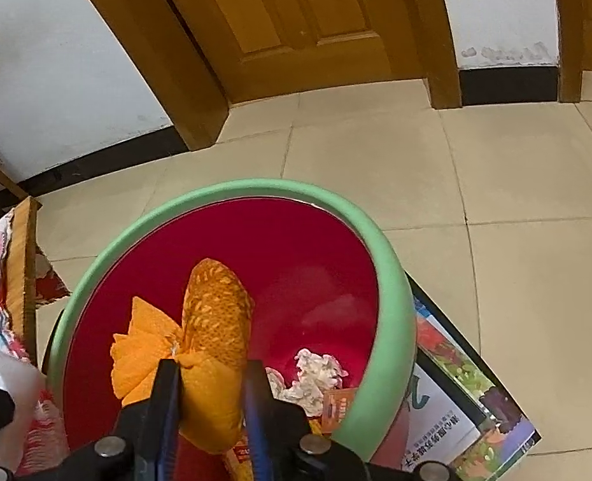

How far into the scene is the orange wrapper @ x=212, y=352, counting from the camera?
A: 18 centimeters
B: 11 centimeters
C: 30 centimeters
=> B
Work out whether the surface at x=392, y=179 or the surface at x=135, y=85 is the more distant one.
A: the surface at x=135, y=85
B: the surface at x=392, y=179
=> A
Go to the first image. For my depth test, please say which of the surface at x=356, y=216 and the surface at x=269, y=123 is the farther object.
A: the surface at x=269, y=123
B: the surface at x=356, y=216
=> A
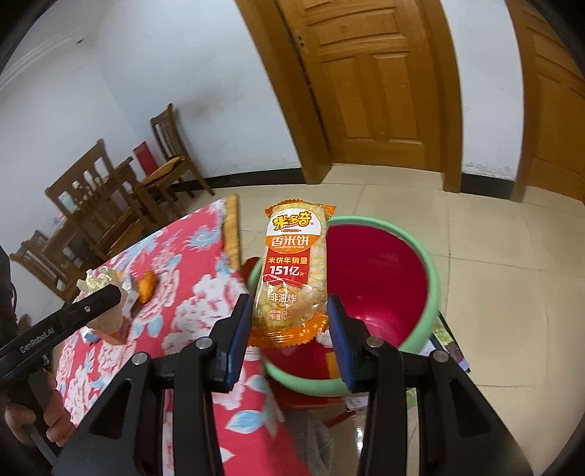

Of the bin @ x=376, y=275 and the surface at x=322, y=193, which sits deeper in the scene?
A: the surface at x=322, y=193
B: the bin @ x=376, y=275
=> A
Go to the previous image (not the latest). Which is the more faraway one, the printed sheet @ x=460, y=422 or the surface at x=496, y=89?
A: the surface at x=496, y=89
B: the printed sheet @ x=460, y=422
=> A
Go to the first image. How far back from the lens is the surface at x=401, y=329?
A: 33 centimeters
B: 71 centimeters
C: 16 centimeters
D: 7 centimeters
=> C
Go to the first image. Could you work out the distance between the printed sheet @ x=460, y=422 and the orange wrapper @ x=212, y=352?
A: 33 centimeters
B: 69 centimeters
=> A
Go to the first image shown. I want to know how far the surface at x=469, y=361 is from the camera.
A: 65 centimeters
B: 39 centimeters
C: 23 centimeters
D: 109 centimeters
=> B
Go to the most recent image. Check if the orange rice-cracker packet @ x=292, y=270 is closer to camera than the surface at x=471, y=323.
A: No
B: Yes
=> B
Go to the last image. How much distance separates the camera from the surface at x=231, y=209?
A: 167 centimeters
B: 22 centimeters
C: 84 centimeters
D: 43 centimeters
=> D
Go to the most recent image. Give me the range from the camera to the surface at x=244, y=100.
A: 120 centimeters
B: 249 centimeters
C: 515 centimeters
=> A
